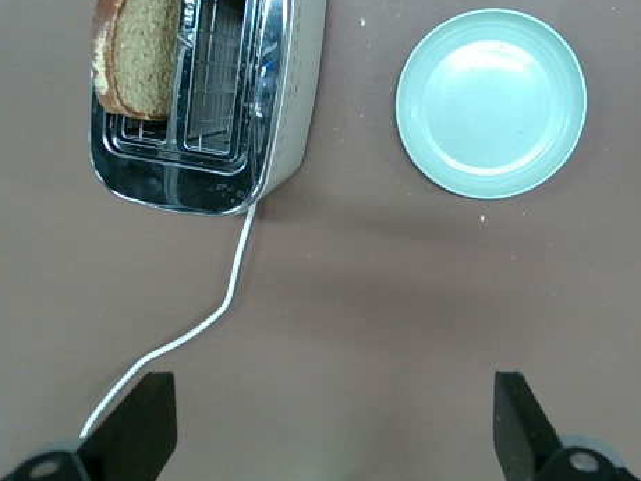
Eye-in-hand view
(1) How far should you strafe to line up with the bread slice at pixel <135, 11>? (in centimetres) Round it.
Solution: left: 16 centimeters
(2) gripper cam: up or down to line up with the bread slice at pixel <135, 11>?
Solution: up
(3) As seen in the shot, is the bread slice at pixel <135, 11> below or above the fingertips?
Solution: above
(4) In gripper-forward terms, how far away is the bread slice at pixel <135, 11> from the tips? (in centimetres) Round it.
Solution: about 24 centimeters
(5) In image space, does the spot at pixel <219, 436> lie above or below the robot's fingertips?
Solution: below
